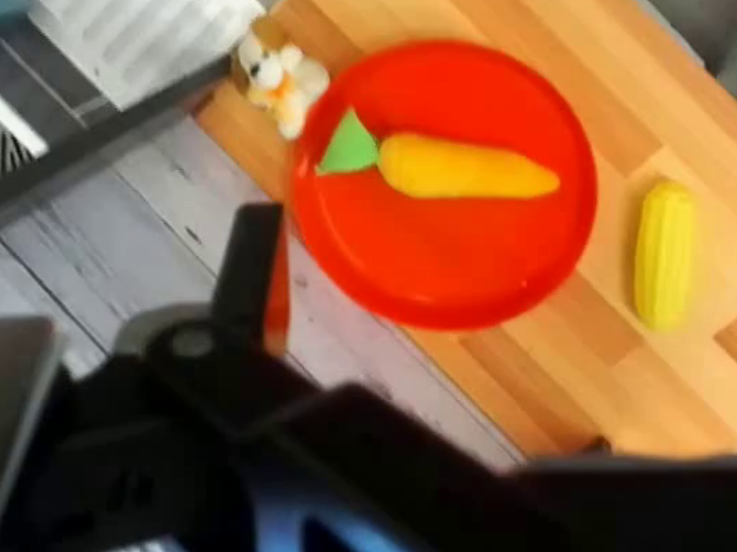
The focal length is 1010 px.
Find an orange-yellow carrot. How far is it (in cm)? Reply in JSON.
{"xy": [472, 169], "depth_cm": 59.0}
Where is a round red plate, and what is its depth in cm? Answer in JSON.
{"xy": [450, 269], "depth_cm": 63.4}
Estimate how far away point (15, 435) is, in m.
0.095
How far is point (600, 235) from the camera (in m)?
0.617
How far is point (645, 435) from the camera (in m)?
0.637
